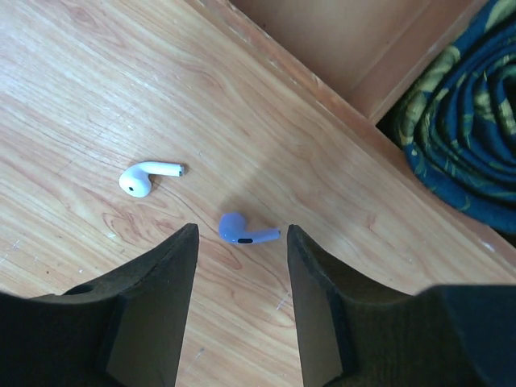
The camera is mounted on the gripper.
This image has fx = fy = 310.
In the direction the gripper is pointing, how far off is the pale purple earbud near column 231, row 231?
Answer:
Approx. 0.9cm
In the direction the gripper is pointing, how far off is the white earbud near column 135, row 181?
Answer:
Approx. 2.2cm
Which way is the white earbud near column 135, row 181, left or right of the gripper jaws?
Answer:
Left
